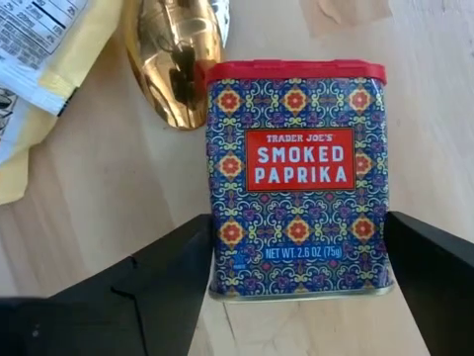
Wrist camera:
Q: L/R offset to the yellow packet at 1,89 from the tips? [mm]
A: I'd say 106 millimeters to the left.
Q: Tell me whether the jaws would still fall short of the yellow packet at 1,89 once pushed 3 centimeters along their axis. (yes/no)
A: no
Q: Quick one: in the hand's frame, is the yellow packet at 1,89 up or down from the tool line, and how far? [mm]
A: Move the gripper 45 millimeters up.
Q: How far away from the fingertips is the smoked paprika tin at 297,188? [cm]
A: Roughly 1.8 centimeters.
